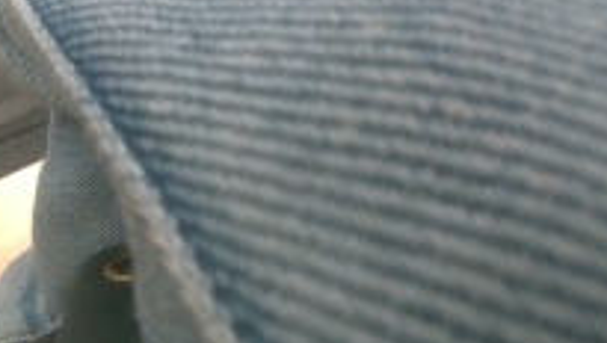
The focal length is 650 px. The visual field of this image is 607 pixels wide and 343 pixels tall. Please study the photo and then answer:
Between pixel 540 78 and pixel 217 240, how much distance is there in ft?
0.11

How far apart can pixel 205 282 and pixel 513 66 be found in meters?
0.03

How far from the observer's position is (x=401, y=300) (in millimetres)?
54

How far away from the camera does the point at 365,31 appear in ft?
0.20

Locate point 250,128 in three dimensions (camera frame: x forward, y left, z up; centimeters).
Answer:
(6.1, 0.5, 0.4)

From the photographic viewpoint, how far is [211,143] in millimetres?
62

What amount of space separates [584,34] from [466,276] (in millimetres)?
24

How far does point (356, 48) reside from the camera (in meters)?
0.06

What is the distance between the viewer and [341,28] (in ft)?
0.20

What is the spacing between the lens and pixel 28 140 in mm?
1526

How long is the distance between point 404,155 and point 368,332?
15 mm

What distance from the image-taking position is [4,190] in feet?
1.38

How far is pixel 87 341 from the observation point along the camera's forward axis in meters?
0.08

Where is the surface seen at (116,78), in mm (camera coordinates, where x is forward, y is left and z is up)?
(68, 20, 10)

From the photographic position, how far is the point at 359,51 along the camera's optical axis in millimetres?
60

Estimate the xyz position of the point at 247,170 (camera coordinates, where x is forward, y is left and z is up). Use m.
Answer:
(0.061, 0.005, 0.000)
